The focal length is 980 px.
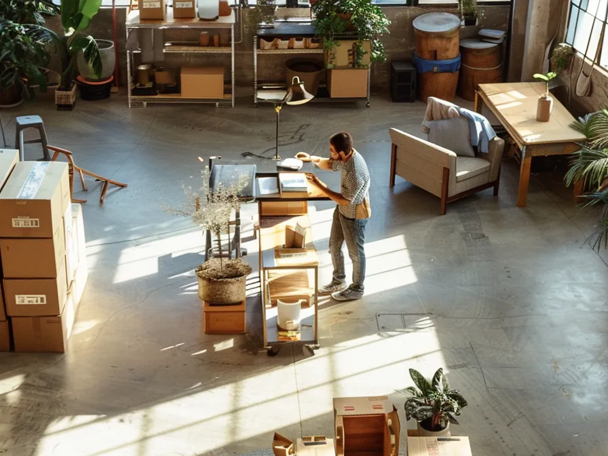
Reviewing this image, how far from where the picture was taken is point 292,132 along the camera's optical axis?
1193 cm

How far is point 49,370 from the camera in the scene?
698 cm

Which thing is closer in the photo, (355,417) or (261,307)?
(355,417)

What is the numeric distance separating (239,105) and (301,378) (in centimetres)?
661

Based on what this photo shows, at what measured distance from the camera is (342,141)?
737cm

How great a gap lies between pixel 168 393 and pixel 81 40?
269 inches

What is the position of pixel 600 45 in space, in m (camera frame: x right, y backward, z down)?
(3.21, -10.72, -1.97)

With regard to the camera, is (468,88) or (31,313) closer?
(31,313)

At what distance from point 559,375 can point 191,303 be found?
291 centimetres

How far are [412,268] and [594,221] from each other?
217 cm

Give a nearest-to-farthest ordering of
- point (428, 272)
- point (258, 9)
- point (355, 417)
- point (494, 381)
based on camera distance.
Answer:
point (355, 417)
point (494, 381)
point (428, 272)
point (258, 9)

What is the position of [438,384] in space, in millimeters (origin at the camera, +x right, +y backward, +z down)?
(848, -6214, 987)

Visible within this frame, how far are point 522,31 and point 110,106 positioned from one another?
5460 mm

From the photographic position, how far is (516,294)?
821cm

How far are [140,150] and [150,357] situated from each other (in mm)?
4482

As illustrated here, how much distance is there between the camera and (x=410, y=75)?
12978 millimetres

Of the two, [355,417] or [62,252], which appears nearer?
[355,417]

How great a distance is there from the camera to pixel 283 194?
300 inches

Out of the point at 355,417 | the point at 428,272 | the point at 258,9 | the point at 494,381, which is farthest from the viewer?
the point at 258,9

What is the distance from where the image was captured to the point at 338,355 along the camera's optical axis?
23.9ft

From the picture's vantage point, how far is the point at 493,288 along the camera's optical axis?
829 cm

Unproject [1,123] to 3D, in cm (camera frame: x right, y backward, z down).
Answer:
(-347, -1111, -119)

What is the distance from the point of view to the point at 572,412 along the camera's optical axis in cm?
666
